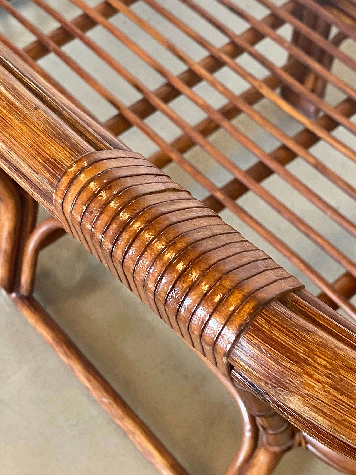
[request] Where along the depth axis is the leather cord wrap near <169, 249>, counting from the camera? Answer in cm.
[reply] 29.6cm
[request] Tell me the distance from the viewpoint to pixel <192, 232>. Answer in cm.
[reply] 30.1cm
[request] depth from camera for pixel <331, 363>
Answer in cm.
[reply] 27.4cm
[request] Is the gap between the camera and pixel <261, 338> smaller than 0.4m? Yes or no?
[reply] yes
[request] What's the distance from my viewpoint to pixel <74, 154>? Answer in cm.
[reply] 32.1cm
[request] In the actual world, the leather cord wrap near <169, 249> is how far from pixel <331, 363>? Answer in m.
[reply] 0.073m
